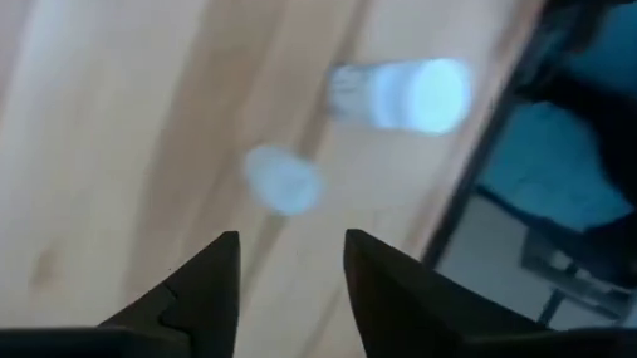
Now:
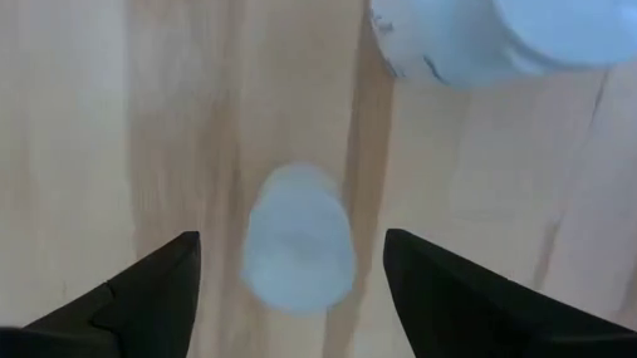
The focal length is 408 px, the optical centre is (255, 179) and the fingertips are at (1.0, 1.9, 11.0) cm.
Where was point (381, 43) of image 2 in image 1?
[336, 94]
